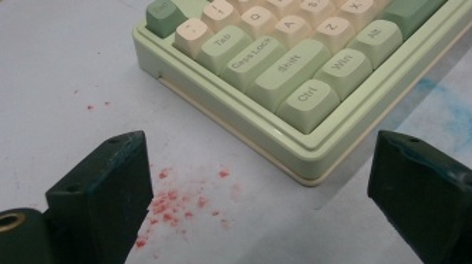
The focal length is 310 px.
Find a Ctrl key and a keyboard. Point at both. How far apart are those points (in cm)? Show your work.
Ctrl key: pixel (312, 102), depth ≈ 12.7 cm
Keyboard: pixel (296, 68), depth ≈ 13.7 cm
Difference across the image ≈ 1.8 cm
Depth difference = 13.7 − 12.7 = 1.0 cm
Total distance = √(difference across the image² + depth difference²) = √(1.8² + 1.0²) = 2.1 cm
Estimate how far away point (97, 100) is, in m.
0.201
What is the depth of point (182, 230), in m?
0.141
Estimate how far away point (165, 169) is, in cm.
16.1
